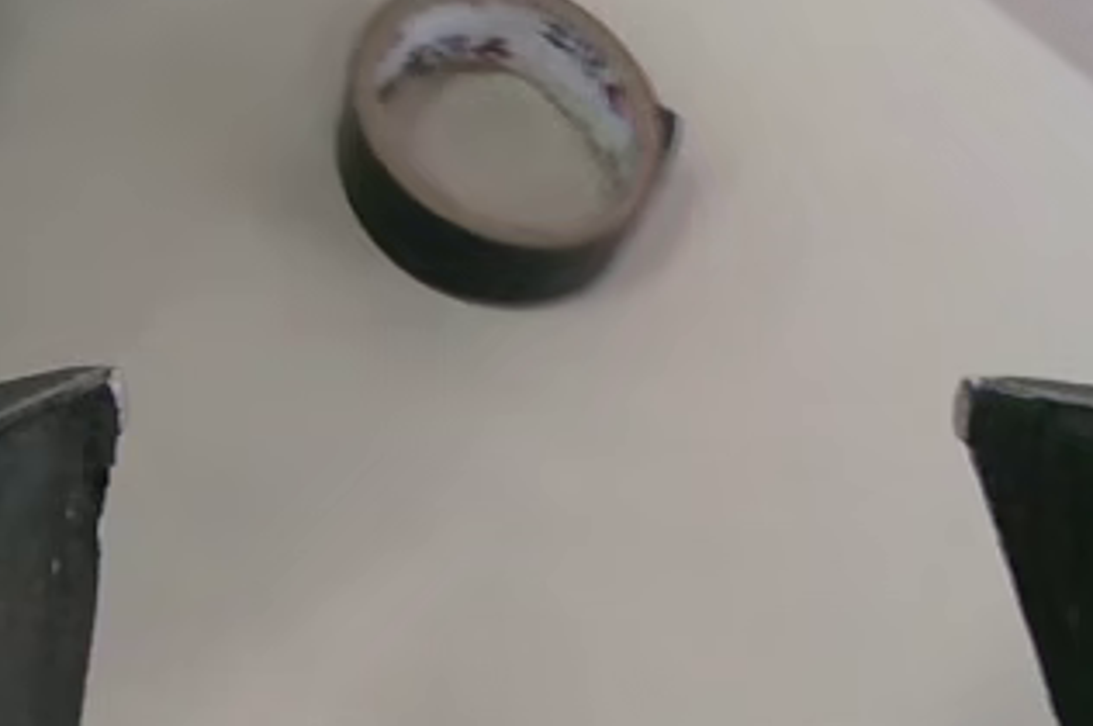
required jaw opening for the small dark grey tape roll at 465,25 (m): 0.05
